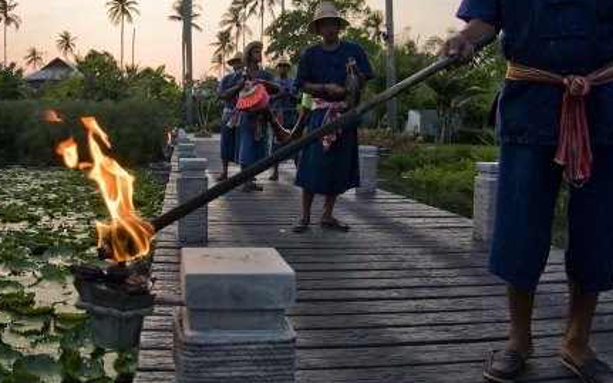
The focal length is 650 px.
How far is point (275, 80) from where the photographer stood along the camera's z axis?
800 centimetres

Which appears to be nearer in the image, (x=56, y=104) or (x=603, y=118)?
(x=603, y=118)

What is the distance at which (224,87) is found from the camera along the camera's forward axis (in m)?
8.05

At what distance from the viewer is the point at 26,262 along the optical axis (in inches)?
196

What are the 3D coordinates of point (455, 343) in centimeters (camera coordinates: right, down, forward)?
(64, 67, 319)

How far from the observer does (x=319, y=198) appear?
7604 millimetres

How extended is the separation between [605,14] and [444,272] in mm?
2285

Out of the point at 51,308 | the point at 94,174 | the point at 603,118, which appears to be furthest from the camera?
the point at 51,308

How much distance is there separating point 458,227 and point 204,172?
244 centimetres

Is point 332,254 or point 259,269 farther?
point 332,254

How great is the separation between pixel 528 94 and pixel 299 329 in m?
1.49

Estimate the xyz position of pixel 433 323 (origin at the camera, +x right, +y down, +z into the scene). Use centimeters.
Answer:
(58, 63, 344)

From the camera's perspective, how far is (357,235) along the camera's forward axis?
560 centimetres

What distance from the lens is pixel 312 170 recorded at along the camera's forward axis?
5.42m

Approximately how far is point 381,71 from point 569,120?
95.7 feet

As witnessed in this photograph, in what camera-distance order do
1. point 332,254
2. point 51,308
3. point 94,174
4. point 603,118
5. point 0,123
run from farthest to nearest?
point 0,123
point 332,254
point 51,308
point 603,118
point 94,174

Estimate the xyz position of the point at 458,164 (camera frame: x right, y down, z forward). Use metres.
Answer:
(3.21, -0.66, 15.18)

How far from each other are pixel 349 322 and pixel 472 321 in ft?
2.06

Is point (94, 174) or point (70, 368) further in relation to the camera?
point (70, 368)

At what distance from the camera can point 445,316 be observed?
3.57 meters

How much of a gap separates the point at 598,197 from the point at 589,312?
1.56 feet

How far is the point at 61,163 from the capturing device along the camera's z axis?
1515cm

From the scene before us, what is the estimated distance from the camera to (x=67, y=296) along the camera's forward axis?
4428mm
